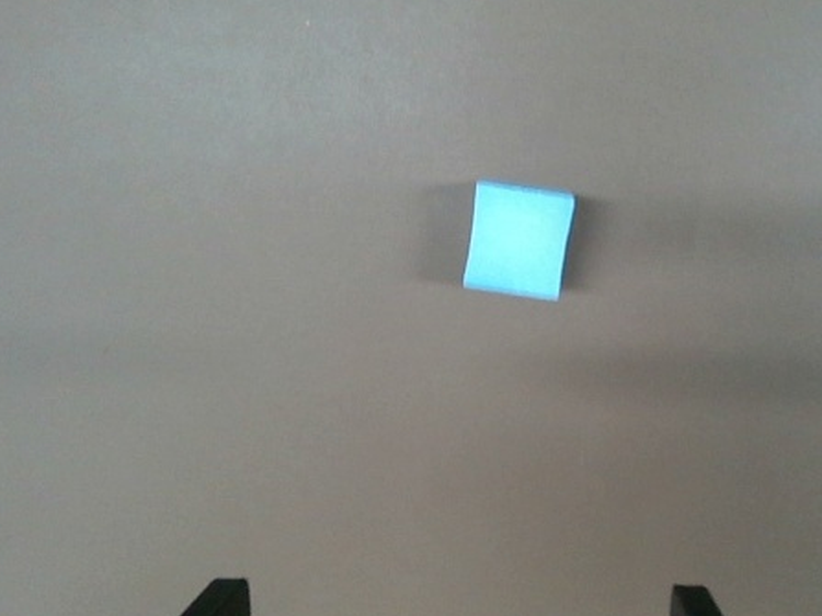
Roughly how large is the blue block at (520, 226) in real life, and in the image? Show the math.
Physical size ≈ 6.2 cm
Edge pixels: (511, 293), (526, 187)
Size in the image = √((526 − 511)² + (293 − 187)²) = 107 px
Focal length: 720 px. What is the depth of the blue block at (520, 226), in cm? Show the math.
Distance = focal length × physical size / size in the image = 720 × 6.2 / 107 = 41.7 cm
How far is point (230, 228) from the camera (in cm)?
48.2
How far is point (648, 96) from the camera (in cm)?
45.0
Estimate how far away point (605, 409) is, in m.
0.51
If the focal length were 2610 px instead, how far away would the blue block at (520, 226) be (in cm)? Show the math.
Distance = focal length × physical size / size in the image = 2610 × 6.2 / 107 = 151.2 cm
